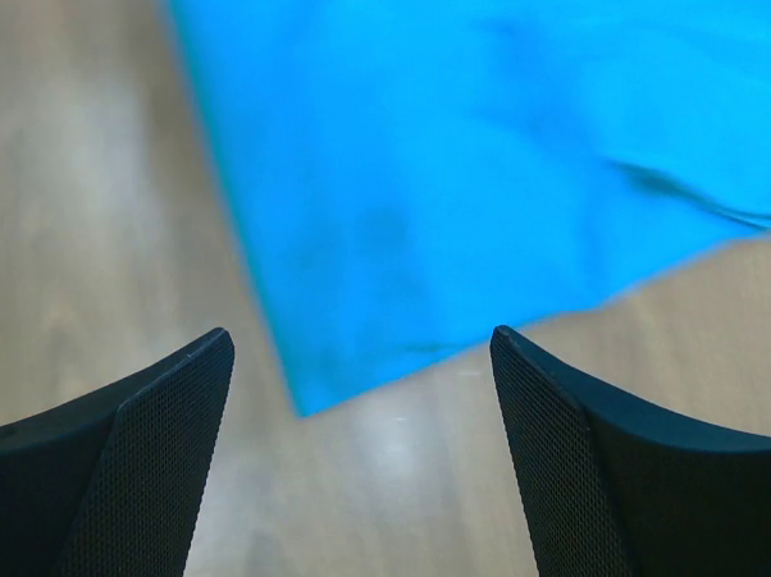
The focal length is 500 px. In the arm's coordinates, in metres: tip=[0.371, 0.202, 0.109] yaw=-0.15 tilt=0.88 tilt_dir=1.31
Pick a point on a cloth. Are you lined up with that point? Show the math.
Cloth: at (461, 149)
Going straight down, the gripper lands at: (340, 313)
Error right in the image ≈ 0.060 m
Error up in the image ≈ 0.080 m
Image right, in the arm's axes = (cos(yaw), sin(yaw)) = (cos(-0.15), sin(-0.15)) = (0.989, -0.149)
Image up, in the arm's axes = (-sin(yaw), cos(yaw)) = (0.149, 0.989)
Move = error right × image right + error up × image up = 0.060 × (0.989, -0.149) + 0.080 × (0.149, 0.989) = (0.071, 0.070) m
Target = tip + move = (0.371, 0.202) + (0.071, 0.070) = (0.442, 0.272) m
Length of the move = √(0.071² + 0.070²) = 0.100 m
Lined up (within 0.02 m)? 0.100 ≥ 0.02, so no
